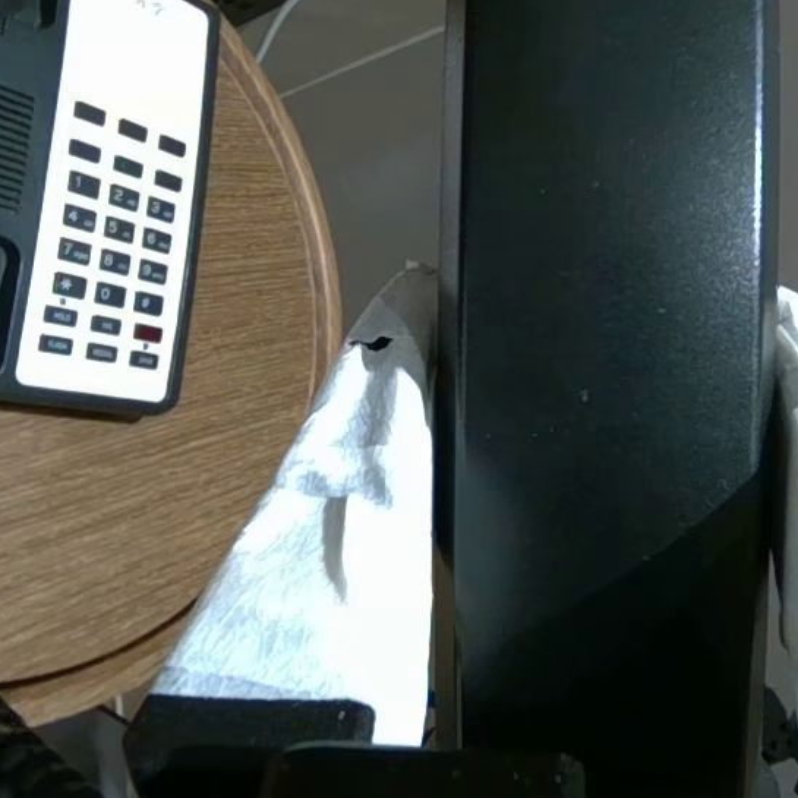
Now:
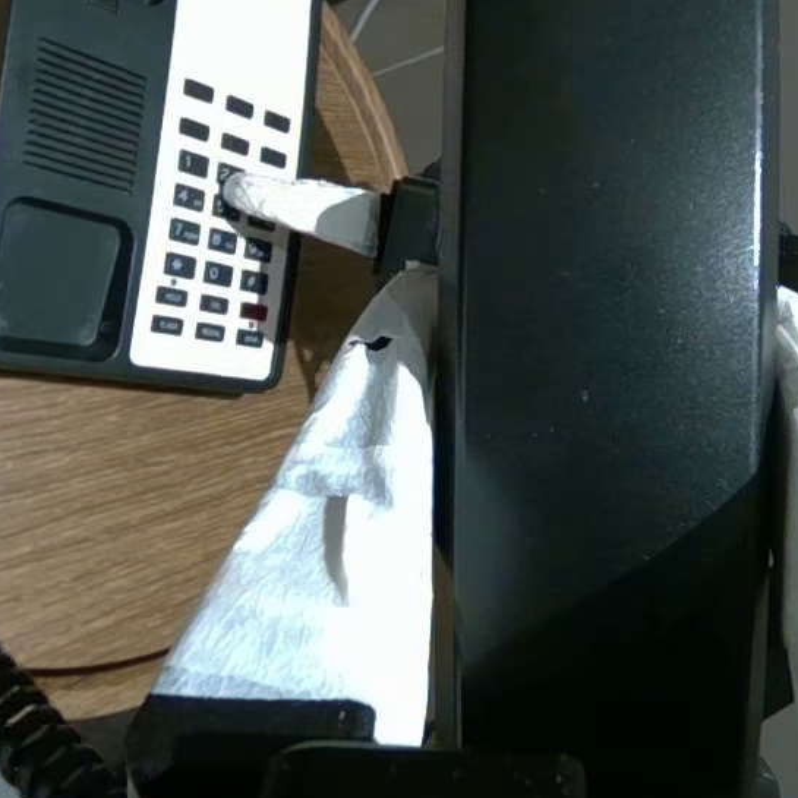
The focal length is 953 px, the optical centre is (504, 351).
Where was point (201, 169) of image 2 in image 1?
[92, 190]
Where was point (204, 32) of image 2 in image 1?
[95, 56]
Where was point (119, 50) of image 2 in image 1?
[6, 71]
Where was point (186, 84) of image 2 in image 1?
[77, 106]
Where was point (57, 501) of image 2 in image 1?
out of view
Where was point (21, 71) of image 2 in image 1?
out of view
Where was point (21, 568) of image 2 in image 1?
out of view
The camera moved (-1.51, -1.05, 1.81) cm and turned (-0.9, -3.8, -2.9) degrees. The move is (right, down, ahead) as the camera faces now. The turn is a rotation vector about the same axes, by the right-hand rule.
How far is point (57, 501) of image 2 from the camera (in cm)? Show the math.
Match in image 1: out of view, so can't triangulate
Depth by eye ≈ 41.8 cm
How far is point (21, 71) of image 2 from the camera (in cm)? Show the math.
Match in image 1: out of view, so can't triangulate
Depth by eye ≈ 37.5 cm
